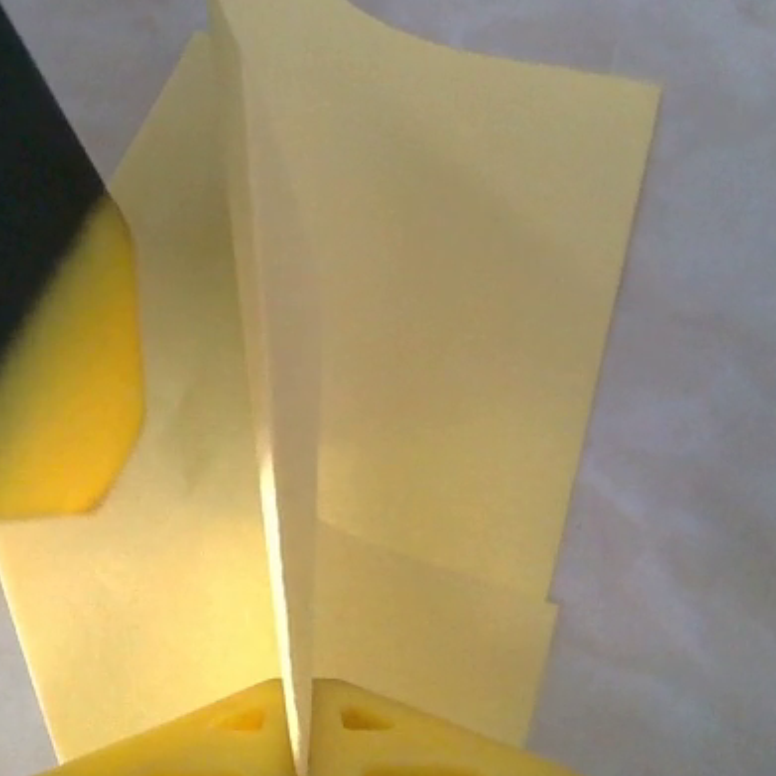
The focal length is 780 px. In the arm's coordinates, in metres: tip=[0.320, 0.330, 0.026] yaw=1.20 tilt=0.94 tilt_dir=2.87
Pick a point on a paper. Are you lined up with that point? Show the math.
Paper: pixel (348, 189)
Going straight down, the gripper lands at: (321, 733)
Offset right in the image: about 0.007 m
Offset up in the image: about 0.093 m
Image right, in the arm's axes = (cos(yaw), sin(yaw)) = (cos(1.20), sin(1.20)) = (0.362, 0.932)
Image up, in the arm's axes = (-sin(yaw), cos(yaw)) = (-0.932, 0.362)
Move = offset right * image right + offset up * image up = 0.007 * (0.362, 0.932) + 0.093 * (-0.932, 0.362) = (-0.084, 0.040) m
New position = tip + move = (0.320, 0.330) + (-0.084, 0.040) = (0.236, 0.370) m
Distance to move = sqrt((-0.084)^2 + 0.040^2) = 0.093 m
Lined up (within 0.02 m)? 0.093 >= 0.02, so no
